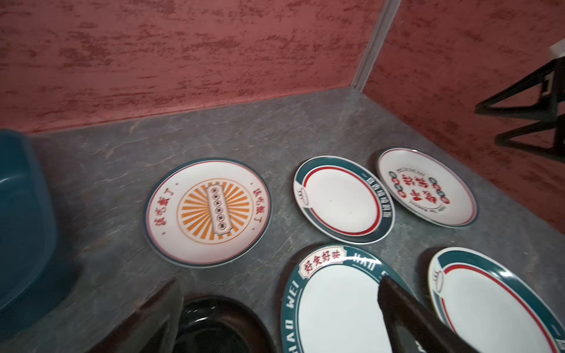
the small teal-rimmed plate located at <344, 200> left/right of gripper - right
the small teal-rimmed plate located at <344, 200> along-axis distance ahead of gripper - 10in
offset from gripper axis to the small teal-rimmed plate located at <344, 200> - right: 5in and down: 5in
